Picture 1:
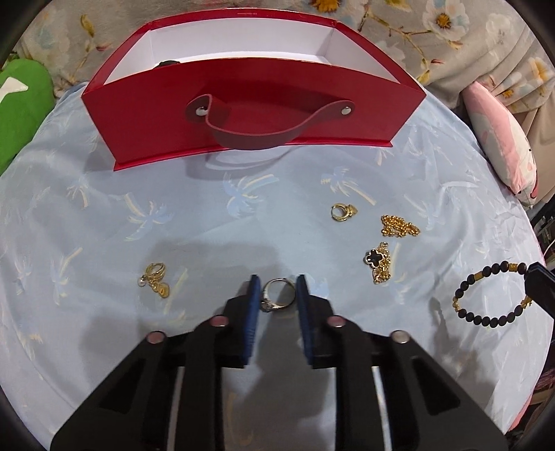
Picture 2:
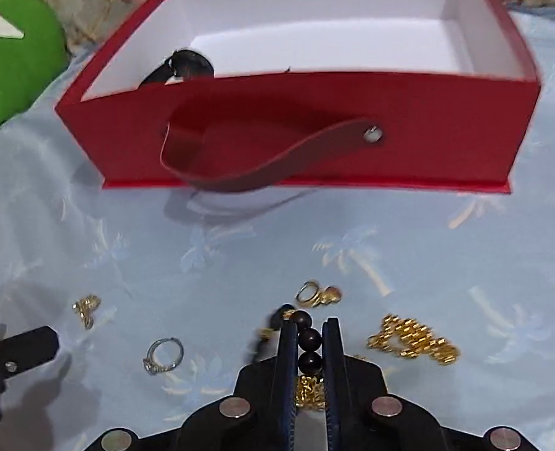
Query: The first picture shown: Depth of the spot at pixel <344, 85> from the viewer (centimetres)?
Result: Approximately 14.6 centimeters
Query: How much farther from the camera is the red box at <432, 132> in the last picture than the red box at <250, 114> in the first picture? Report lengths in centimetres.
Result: 4.6 centimeters
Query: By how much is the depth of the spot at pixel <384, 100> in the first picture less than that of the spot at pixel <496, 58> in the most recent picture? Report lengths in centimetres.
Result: 6.8 centimeters
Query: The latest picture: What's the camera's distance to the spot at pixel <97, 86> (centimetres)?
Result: Approximately 28.8 centimeters
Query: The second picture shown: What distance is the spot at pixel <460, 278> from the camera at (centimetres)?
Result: Approximately 19.5 centimeters
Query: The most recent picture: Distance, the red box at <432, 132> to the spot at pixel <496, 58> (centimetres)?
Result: Approximately 10.6 centimeters
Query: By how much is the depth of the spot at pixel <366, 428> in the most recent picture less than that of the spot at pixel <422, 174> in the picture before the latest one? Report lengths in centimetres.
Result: 15.7 centimeters
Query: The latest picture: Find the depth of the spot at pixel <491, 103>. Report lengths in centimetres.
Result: Approximately 17.7 centimeters
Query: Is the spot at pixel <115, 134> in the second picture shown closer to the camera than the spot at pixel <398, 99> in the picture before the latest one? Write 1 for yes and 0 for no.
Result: 0
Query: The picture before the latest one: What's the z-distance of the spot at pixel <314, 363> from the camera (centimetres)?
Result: Approximately 6.6 centimeters
